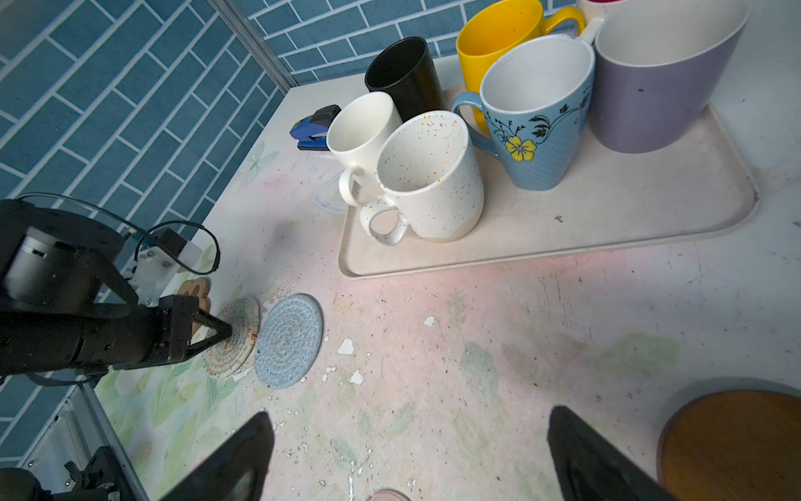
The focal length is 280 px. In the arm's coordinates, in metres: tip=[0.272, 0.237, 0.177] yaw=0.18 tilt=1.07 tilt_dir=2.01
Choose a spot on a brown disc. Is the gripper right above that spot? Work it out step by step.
Brown disc: at (732, 443)
Where the gripper would land: (494, 434)
Error right in the image ≈ 0.137 m
Error up in the image ≈ -0.007 m
Image right, in the arm's axes = (cos(yaw), sin(yaw)) = (cos(0.18), sin(0.18)) = (0.984, 0.179)
Image up, in the arm's axes = (-sin(yaw), cos(yaw)) = (-0.179, 0.984)
Move = error right · image right + error up · image up = 0.137 · (0.984, 0.179) + (-0.007) · (-0.179, 0.984) = (0.136, 0.018) m
Target = tip + move = (0.272, 0.237) + (0.136, 0.018) = (0.408, 0.255) m
Length of the move = √(0.136² + 0.018²) = 0.137 m
Lined up (within 0.02 m)? 0.137 ≥ 0.02, so no
